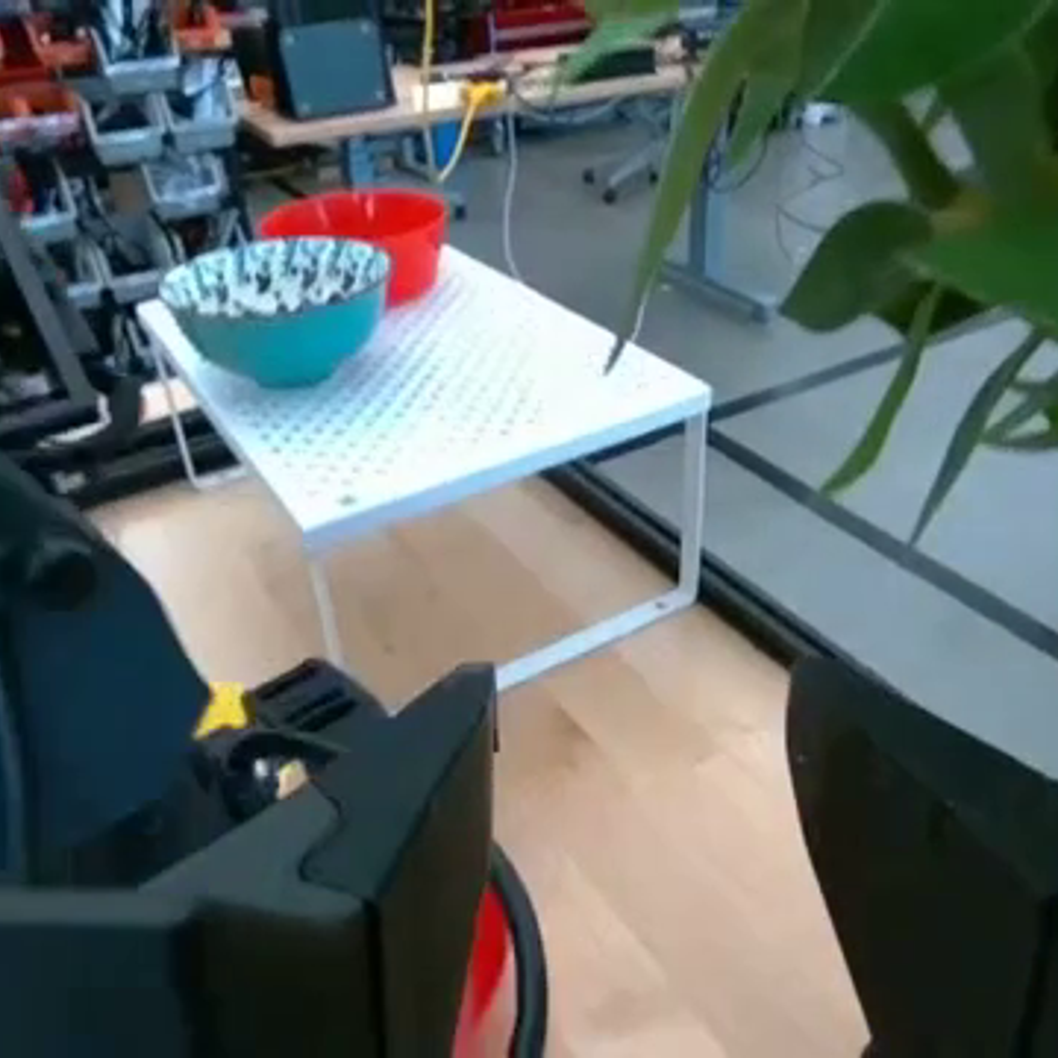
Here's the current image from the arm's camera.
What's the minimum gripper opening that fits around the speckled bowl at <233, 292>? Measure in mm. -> 100 millimetres.
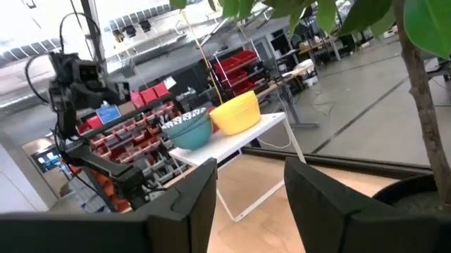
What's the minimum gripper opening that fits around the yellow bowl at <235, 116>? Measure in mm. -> 72 millimetres.
